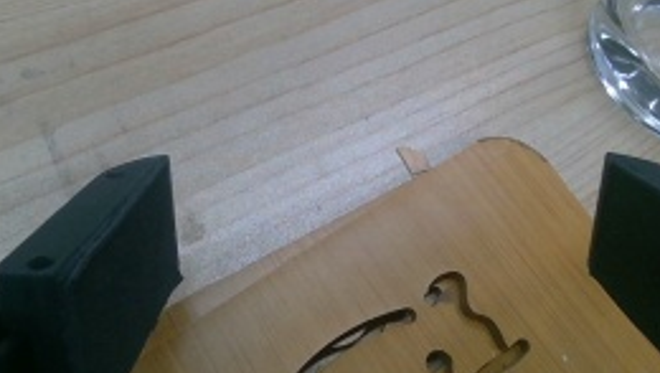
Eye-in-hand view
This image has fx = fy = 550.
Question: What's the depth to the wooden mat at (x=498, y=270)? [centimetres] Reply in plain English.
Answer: The wooden mat at (x=498, y=270) has a depth from the camera of 12.7 centimetres.

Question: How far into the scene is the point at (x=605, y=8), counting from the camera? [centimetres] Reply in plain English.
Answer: The point at (x=605, y=8) appears at a camera distance of 16.8 centimetres.

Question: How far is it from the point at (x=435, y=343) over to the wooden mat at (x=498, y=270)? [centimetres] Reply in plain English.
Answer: The distance separating the point at (x=435, y=343) and the wooden mat at (x=498, y=270) is roughly 2.3 centimetres.

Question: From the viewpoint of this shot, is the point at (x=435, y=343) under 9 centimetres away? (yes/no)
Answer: no

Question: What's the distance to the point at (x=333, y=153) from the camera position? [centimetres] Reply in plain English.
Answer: From the lens, the point at (x=333, y=153) is about 14.1 centimetres away.

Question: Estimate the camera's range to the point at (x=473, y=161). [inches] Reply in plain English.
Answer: The point at (x=473, y=161) sits 5.5 inches from the camera.

